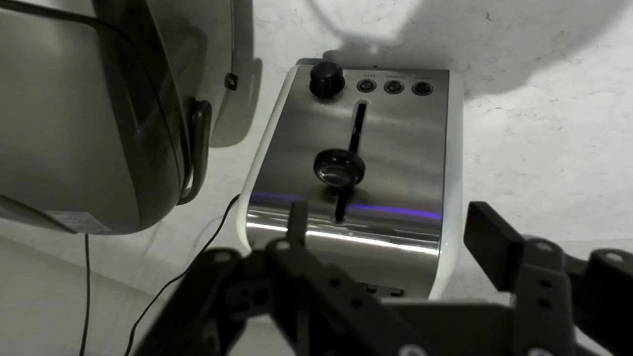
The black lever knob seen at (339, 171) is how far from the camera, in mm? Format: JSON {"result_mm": 226}
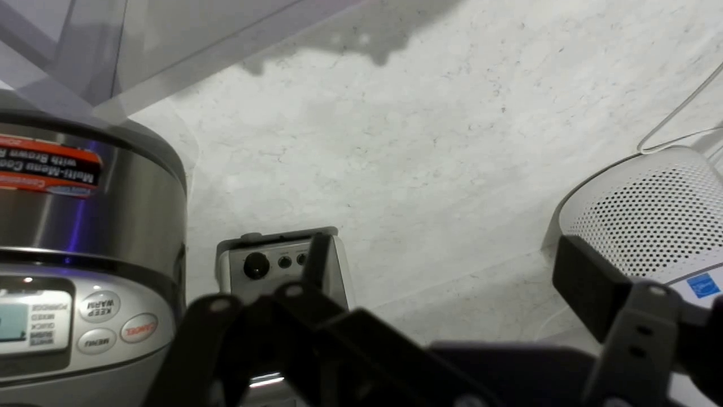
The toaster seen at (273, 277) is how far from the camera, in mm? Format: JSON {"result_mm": 489}
